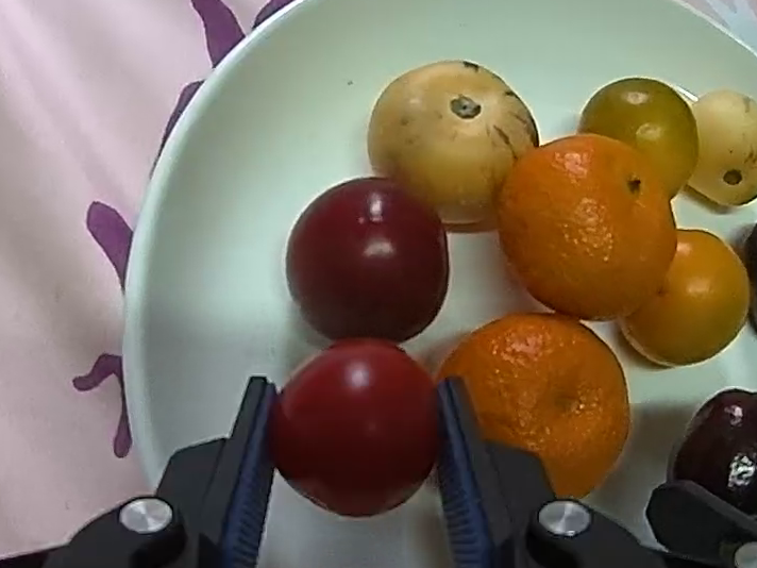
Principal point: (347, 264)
- Give the 3D coordinates of the red plum relative to the camera origin, in millimetres, with the axis convention x right, y down, z forward.
= [0, 35, 104]
